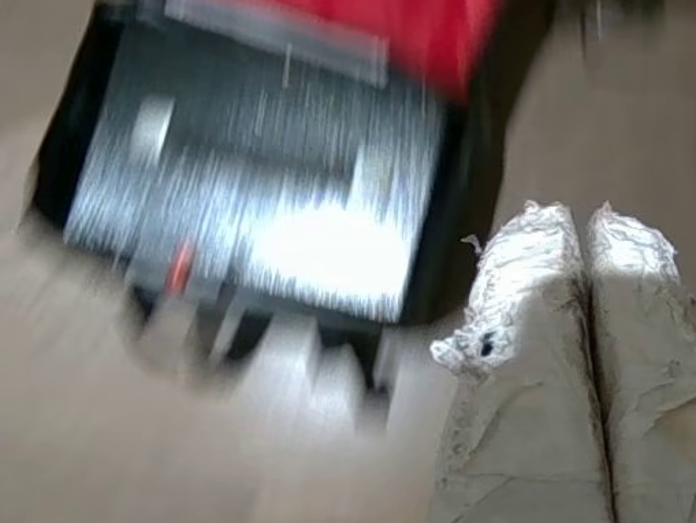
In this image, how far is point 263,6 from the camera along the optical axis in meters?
0.70

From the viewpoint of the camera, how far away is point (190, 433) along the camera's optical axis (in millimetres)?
828

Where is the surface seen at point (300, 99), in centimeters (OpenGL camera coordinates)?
(-3.3, 12.1, -69.2)

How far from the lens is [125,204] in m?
0.70

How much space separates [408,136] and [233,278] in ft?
0.55

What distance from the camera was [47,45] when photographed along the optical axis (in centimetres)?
88.6

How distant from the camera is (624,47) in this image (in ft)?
2.69

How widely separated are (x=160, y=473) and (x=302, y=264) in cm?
27.4

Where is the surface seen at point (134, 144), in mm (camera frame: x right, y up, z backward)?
(-155, 86, -704)

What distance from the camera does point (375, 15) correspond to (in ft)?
2.22

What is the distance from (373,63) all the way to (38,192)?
26.7cm

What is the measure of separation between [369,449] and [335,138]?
292mm

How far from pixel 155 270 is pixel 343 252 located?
0.14 m

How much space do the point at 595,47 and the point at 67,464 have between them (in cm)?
61.7

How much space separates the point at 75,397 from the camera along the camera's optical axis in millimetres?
844

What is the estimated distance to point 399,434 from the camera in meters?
0.81

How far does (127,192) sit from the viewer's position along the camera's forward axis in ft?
2.30

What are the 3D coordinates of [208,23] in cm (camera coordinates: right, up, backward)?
(-10.2, 17.9, -70.8)
